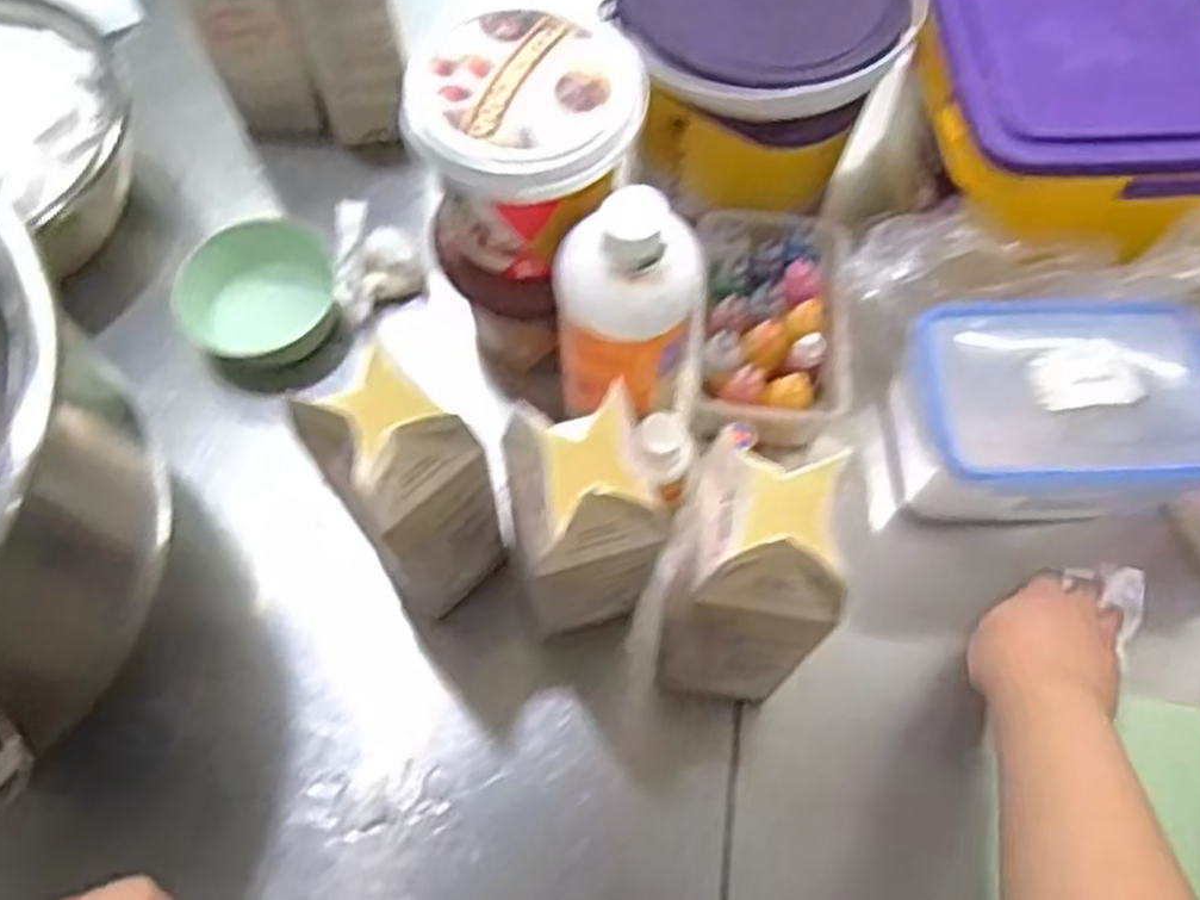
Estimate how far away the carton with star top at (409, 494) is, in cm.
52.6
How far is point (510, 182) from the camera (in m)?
0.533
